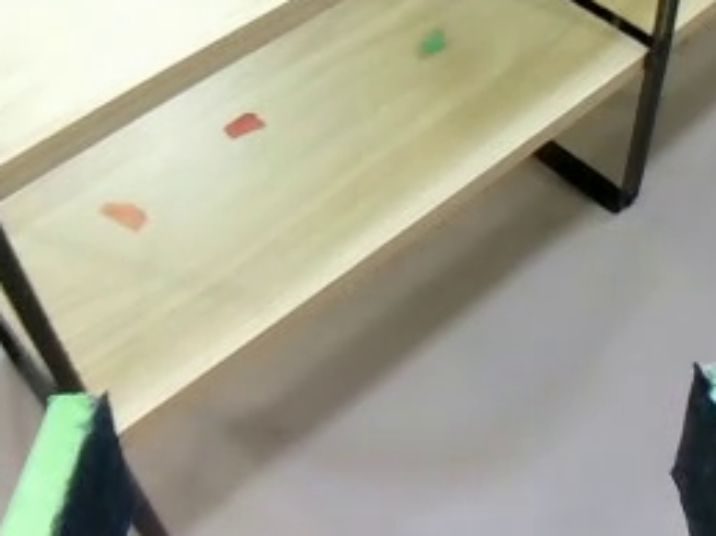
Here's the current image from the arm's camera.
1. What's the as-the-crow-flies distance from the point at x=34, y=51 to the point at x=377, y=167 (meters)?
approx. 0.24 meters
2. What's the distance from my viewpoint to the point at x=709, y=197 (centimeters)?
approx. 73 centimeters
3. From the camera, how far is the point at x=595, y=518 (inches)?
approx. 23 inches
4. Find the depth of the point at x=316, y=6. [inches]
approx. 15 inches
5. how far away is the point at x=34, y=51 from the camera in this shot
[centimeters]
approx. 35 centimeters
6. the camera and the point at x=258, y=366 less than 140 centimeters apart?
yes
